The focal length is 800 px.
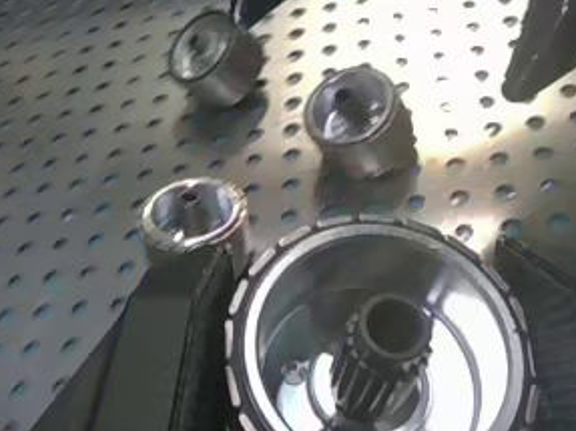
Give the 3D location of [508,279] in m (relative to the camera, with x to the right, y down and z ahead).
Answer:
(0.028, 0.008, 0.099)

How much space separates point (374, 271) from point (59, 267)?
8.44 inches

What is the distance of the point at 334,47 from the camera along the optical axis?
0.33 m

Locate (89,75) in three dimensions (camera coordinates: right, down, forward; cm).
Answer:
(-9.0, -6.4, 35.9)

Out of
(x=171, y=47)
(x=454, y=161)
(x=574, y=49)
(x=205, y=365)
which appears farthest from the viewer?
(x=171, y=47)

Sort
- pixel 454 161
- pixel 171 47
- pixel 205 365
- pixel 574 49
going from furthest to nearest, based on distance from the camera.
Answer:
pixel 171 47
pixel 454 161
pixel 574 49
pixel 205 365

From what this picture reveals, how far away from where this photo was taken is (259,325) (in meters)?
0.09

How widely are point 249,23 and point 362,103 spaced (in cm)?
8.2

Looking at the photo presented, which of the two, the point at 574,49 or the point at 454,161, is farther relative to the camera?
the point at 454,161

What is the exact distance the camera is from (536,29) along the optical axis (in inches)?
5.71

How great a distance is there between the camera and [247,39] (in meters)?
0.32

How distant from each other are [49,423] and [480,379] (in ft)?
0.15

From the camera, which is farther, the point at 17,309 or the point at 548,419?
the point at 17,309

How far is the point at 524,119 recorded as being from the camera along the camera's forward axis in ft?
0.91

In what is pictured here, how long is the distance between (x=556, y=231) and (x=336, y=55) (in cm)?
12.4

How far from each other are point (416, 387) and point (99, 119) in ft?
0.90

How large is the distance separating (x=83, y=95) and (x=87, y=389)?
0.974ft

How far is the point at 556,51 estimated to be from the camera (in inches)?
5.65

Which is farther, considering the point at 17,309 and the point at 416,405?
the point at 17,309

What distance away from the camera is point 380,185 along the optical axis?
277 mm

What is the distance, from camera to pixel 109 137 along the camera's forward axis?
327 mm

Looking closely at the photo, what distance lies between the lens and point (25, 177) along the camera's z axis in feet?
1.07

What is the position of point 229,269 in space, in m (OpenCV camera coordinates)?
(-0.007, 0.007, 0.095)
